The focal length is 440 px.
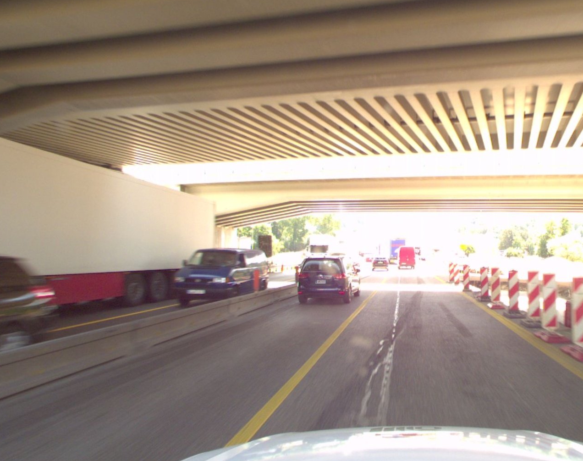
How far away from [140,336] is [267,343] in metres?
2.10

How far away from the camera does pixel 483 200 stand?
29602 mm

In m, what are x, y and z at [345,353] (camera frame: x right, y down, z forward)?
(0.93, 1.99, 7.19)

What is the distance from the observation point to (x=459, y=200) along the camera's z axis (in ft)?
99.8

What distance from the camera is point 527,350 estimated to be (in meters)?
6.60

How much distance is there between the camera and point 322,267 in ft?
49.2

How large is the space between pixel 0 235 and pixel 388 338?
832 cm

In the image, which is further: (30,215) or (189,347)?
(30,215)

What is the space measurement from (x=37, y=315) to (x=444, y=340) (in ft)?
21.0

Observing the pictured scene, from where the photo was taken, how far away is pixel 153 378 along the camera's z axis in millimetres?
6254

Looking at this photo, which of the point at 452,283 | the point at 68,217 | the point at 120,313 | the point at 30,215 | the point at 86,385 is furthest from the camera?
the point at 452,283

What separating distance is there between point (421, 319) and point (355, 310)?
2.56m

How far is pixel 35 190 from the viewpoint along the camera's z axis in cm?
1188

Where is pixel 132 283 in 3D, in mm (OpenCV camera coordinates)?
(-4684, 1677, 15462)

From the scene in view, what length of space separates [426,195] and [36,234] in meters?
23.3

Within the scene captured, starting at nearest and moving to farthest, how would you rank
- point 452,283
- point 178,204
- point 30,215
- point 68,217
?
point 30,215 < point 68,217 < point 178,204 < point 452,283

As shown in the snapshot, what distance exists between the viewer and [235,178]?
34.9m

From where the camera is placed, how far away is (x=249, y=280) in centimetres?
1647

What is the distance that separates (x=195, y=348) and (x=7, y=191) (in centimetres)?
579

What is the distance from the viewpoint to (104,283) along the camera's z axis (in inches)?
559

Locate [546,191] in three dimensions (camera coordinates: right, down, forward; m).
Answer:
(16.32, -2.61, 25.77)

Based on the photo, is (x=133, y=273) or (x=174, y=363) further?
(x=133, y=273)

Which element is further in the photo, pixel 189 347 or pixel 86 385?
pixel 189 347
